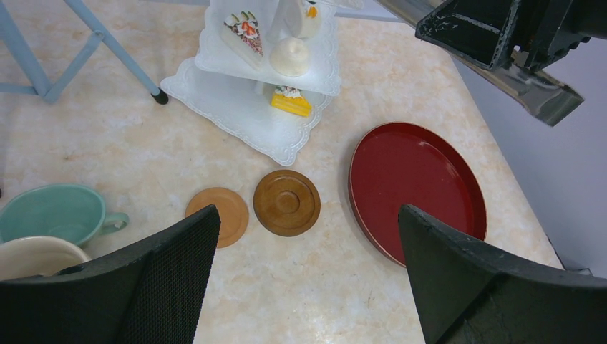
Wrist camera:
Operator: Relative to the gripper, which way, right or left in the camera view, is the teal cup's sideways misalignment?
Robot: Left.
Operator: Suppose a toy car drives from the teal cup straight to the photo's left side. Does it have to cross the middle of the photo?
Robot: No.
